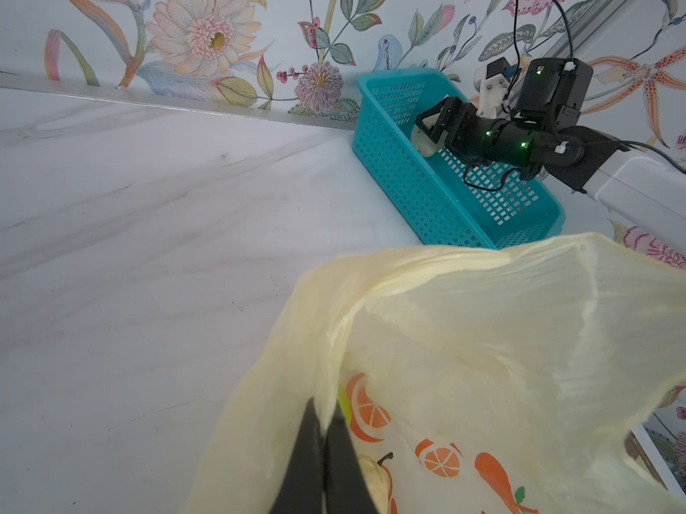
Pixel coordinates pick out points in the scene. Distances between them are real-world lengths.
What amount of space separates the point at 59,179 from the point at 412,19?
0.522 metres

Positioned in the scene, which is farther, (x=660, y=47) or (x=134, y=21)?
(x=660, y=47)

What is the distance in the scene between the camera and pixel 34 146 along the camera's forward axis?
0.905ft

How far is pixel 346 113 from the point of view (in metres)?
0.564

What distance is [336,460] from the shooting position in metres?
0.069

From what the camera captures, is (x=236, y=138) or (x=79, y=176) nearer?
(x=79, y=176)

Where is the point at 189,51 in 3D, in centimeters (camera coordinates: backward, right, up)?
(-36.8, -20.4, 25.5)

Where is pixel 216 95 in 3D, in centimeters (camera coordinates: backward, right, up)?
(-42.9, -19.4, 23.1)

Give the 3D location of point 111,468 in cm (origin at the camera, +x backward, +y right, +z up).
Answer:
(-21.0, -17.3, -14.8)

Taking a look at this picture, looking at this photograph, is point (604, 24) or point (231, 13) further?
point (604, 24)

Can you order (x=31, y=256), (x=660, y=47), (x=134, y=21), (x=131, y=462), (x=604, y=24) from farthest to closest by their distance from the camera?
(x=604, y=24) > (x=660, y=47) > (x=134, y=21) > (x=31, y=256) > (x=131, y=462)

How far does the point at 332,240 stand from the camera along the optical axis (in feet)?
1.311

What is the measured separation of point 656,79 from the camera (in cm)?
52.7

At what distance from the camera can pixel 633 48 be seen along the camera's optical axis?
1.785 feet

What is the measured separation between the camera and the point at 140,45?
0.342 meters

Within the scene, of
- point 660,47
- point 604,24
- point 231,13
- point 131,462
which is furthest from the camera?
point 604,24

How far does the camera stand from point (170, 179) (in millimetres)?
329

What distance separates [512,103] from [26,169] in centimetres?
62.9

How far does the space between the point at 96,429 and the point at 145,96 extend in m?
0.366

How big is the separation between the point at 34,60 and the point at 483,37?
680mm

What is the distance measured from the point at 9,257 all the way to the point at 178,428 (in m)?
0.199

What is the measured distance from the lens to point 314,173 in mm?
441

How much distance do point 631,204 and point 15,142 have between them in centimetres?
63.0
